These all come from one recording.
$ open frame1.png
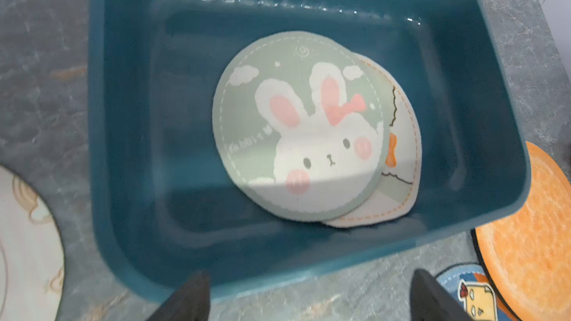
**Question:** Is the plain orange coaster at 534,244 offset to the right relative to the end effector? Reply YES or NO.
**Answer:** YES.

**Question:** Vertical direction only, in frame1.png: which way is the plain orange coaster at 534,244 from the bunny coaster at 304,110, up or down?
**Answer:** Down.

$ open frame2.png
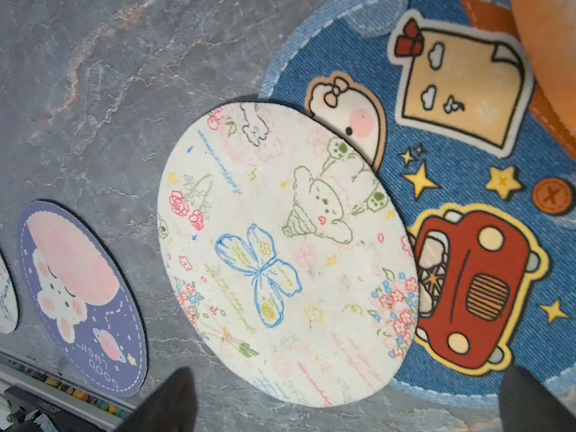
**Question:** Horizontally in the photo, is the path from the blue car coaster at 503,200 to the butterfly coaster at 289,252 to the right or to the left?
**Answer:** Left.

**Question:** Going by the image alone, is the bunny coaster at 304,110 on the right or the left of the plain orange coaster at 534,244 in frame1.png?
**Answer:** Left.

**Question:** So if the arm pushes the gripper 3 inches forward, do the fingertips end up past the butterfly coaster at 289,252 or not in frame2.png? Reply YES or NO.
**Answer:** NO.

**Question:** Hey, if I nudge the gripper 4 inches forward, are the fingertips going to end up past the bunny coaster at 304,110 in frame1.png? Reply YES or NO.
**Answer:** NO.

